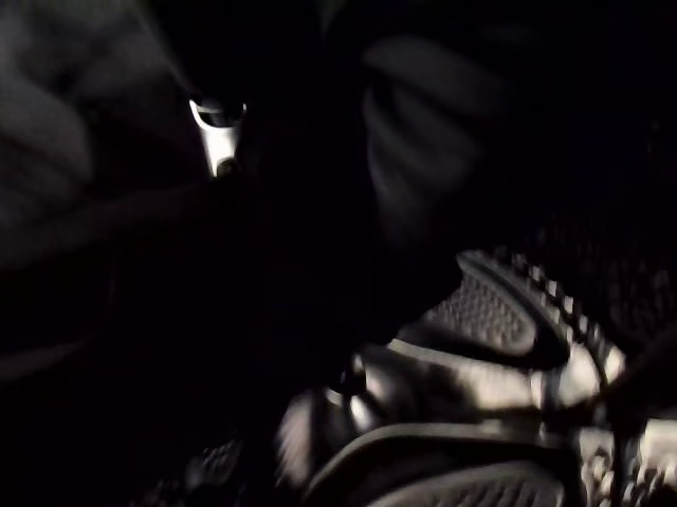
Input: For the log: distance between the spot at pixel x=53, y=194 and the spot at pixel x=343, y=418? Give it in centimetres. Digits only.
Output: 9.3
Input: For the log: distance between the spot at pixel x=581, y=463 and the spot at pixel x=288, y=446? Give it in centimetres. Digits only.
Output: 6.6
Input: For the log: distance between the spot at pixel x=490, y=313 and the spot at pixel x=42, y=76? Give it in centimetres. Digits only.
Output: 13.3
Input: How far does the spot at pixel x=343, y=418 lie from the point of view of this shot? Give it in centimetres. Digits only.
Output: 8.7
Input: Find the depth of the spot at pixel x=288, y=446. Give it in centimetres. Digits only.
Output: 8.3
